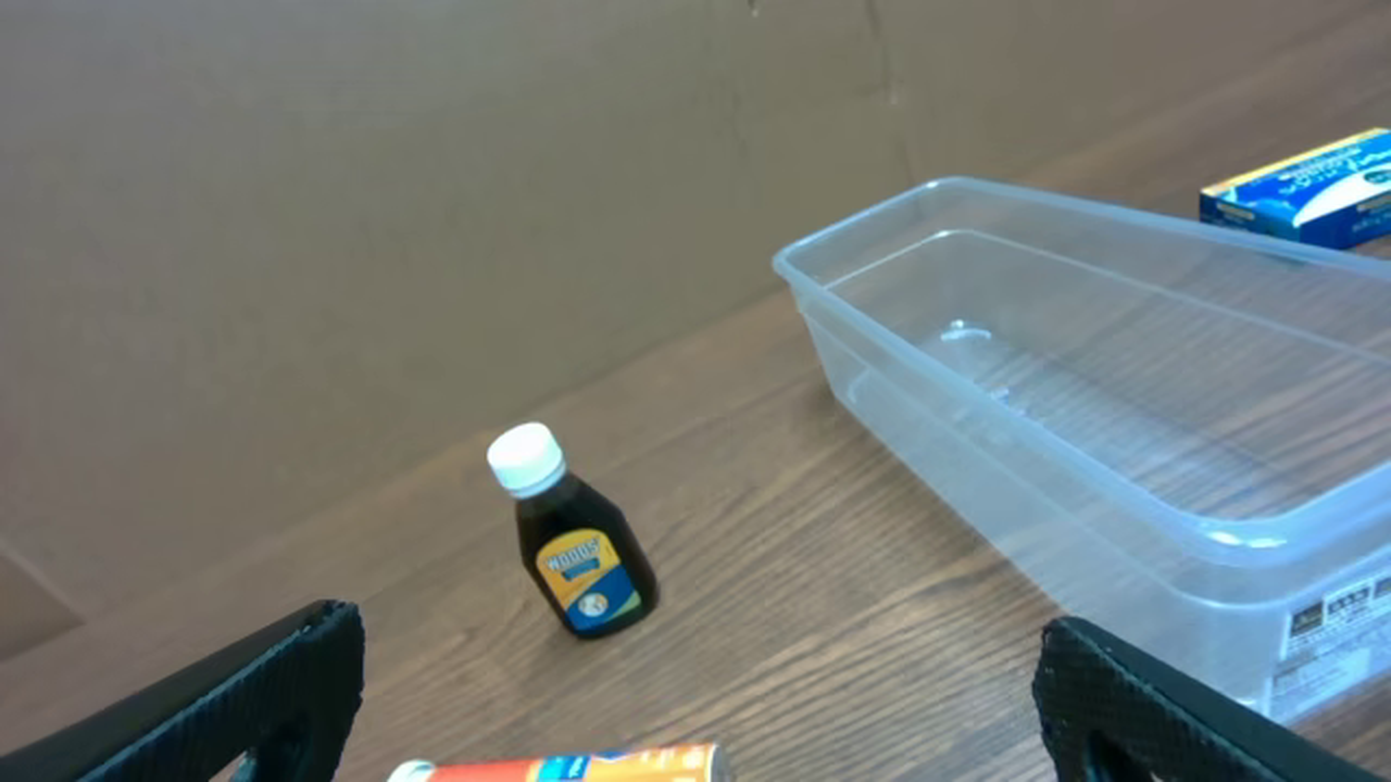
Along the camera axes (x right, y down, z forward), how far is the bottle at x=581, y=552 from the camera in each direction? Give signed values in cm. (-5.4, 7.3, 32.3)
